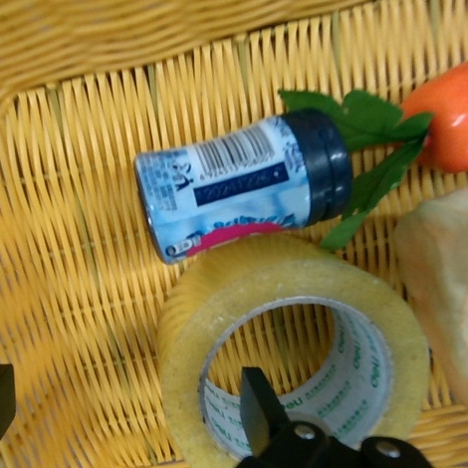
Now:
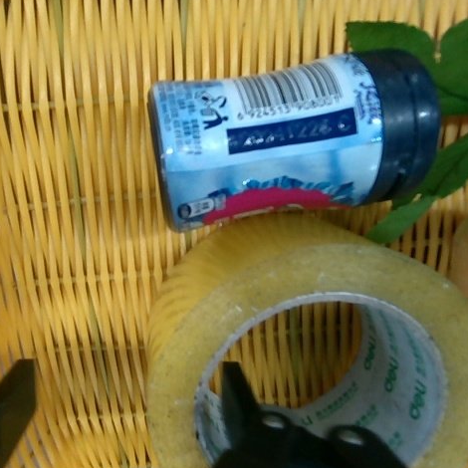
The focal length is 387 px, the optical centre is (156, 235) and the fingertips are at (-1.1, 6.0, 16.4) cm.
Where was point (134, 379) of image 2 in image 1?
[152, 384]
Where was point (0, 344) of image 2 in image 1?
[39, 368]
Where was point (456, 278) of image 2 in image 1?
[400, 269]
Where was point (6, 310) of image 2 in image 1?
[41, 340]
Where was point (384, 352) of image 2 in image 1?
[350, 337]
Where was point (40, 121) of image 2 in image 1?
[51, 188]
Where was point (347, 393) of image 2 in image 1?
[328, 374]
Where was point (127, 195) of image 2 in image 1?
[127, 236]
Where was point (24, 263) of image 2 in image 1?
[51, 300]
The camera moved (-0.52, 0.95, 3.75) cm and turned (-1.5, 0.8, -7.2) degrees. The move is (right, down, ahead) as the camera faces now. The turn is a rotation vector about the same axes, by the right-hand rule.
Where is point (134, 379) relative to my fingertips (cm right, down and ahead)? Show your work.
Same point in image 1: (152, 384)
Lens distortion: small
Corrected for the turn = (152, 384) rotated by (1.5, -0.8, 7.2) degrees = (129, 371)
Parallax in y = 371 - 379 = -8 px, too small to triangulate
Depth by eye ≈ 17.8 cm
Right of the camera = (x - centre x) · depth / focal length = (134 - 156) · 17.8 / 387 = -1.0 cm
Down from the camera = (y - centre y) · depth / focal length = (379 - 235) · 17.8 / 387 = 6.6 cm
From the fingertips = (right, down, depth) - fingertips = (-1.0, 6.6, 17.8) - (-1.1, 6.0, 16.4) = (0.1, 0.6, 1.4) cm
Is that point where the fingertips would close? maybe
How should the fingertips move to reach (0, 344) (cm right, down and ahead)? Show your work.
Same point in image 1: (39, 368)
Lens distortion: small
Corrected for the turn = (39, 368) rotated by (1.5, -0.8, 7.2) degrees = (19, 341)
Parallax in x = 19 - 0 = 19 px
Pixels from centre = 19 - 156 = -137 px
Depth = (focal length · move right - pixels from centre · move ahead) / parallax = (387 · (-0.52) - (-137) · 3.75) / 19 = (-201.24 - (-513.75)) / 19 = 312.51 / 19 = 16.4 cm
Right of the camera = (x - centre x) · depth / focal length = (0 - 156) · 16.4 / 387 = -6.6 cm
Down from the camera = (y - centre y) · depth / focal length = (344 - 235) · 16.4 / 387 = 4.6 cm
From the fingertips = (right, down, depth) - fingertips = (-6.6, 4.6, 16.4) - (-1.1, 6.0, 16.4) = (-5.5, -1.4, 0.0) cm
Is that point where the fingertips would close? no
